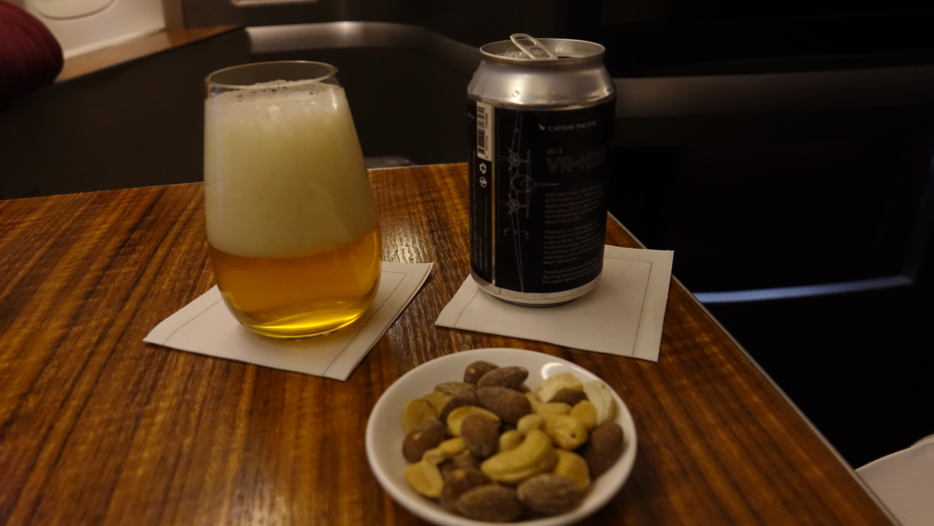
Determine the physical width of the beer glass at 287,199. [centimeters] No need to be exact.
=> ~7 centimetres
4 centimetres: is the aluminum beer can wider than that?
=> Yes
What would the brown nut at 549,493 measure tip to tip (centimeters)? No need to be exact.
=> ~2 centimetres
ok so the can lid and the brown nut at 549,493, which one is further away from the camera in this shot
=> The can lid
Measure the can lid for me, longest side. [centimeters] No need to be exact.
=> ~6 centimetres
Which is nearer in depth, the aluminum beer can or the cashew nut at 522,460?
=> The cashew nut
